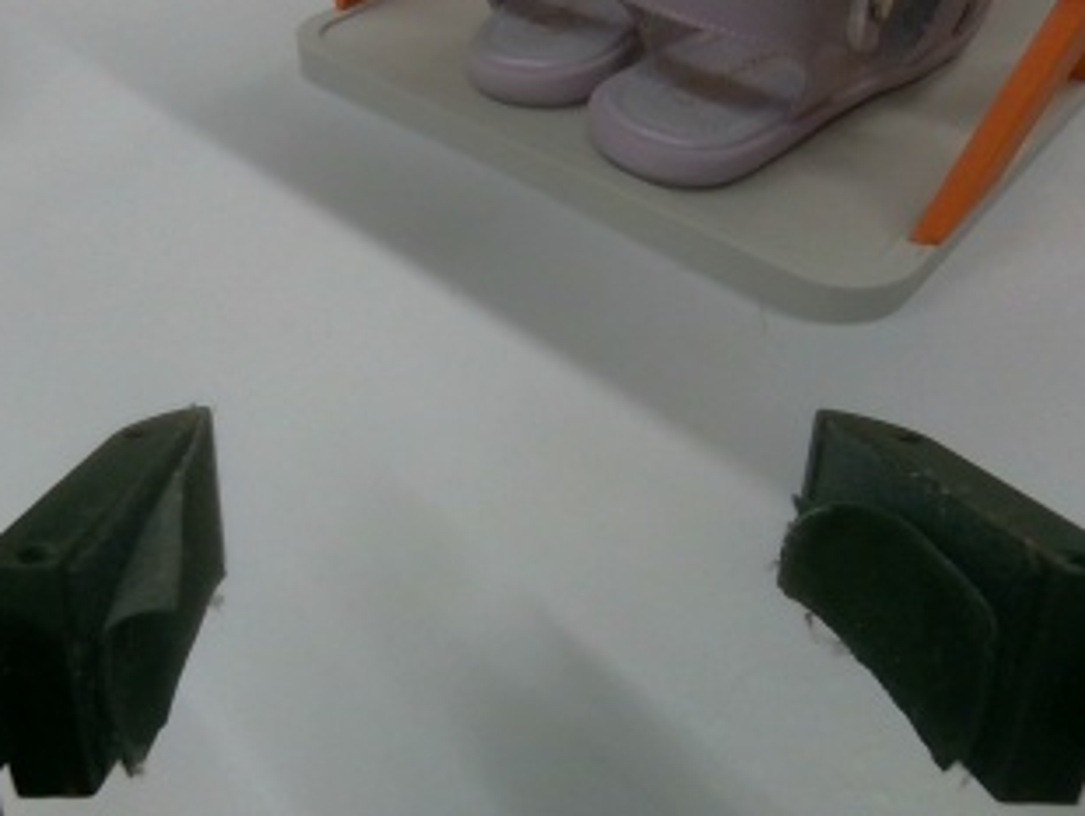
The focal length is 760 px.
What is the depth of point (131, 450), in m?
0.084
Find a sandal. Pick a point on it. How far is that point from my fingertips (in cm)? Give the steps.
Where the fingertips would meet: pixel (496, 440), depth ≈ 11.2 cm
Sandal: pixel (558, 36), depth ≈ 25.1 cm
Ahead = object depth - fingertip depth = 25.1 - 11.2 = 13.9 cm
Right of the fingertips ≈ 3.2 cm
Down from the fingertips ≈ -12.5 cm
Total distance = √(ahead² + right² + down²) = √(13.9² + 3.2² + (-12.5)²) = 19.0 cm
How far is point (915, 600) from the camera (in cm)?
7.6
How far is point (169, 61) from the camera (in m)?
0.317
